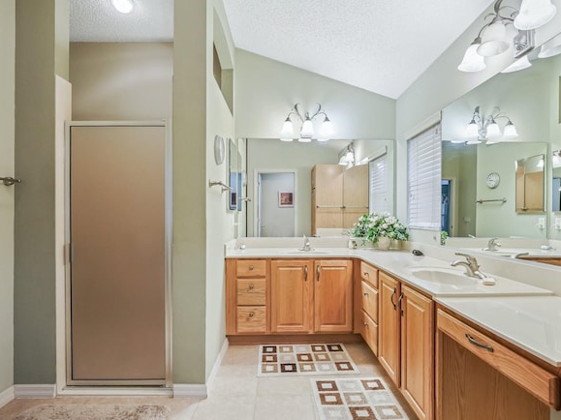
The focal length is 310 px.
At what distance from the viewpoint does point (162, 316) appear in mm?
2087

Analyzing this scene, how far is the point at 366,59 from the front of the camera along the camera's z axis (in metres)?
2.92

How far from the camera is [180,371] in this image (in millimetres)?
1995

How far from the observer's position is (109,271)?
211 cm

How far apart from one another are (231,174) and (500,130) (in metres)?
2.13

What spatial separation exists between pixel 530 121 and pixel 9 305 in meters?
3.24

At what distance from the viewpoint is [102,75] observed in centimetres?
300

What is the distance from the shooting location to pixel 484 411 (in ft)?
4.41

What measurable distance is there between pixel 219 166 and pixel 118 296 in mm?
1200

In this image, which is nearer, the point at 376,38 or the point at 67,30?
the point at 67,30

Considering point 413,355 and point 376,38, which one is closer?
point 413,355

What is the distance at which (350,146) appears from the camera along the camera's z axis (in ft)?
11.2

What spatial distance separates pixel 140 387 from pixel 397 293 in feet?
6.01

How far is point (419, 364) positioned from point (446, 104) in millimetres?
1933

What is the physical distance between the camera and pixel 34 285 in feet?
6.60

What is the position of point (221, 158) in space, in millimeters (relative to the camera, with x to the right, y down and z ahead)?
(-470, -411, 2466)

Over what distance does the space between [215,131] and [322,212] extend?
1.52m

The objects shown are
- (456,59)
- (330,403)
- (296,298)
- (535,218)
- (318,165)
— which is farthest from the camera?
(318,165)

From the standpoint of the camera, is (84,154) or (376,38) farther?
(376,38)

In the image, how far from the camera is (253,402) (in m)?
1.93

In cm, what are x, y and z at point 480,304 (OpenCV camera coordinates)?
(86, 41, 131)

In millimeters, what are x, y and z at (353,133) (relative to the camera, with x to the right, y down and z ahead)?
(807, -852, 3424)

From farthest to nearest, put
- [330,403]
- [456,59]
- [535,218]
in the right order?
1. [456,59]
2. [330,403]
3. [535,218]
